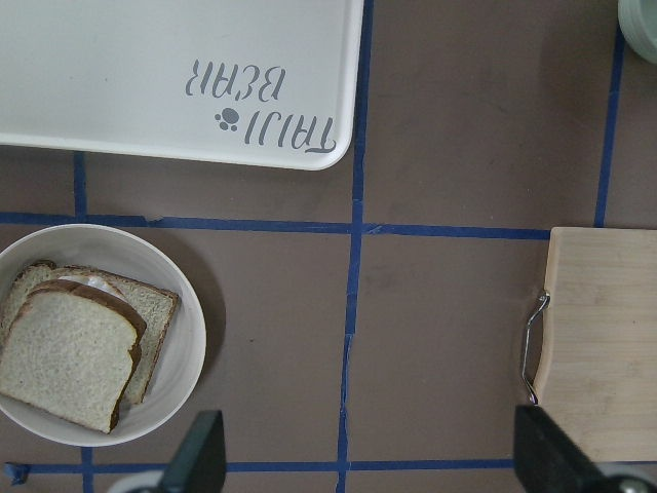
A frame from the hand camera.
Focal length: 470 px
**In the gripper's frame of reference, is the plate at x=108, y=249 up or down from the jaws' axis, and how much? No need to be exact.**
Up by 0.03 metres.

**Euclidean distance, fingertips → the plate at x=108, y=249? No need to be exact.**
0.33 metres.

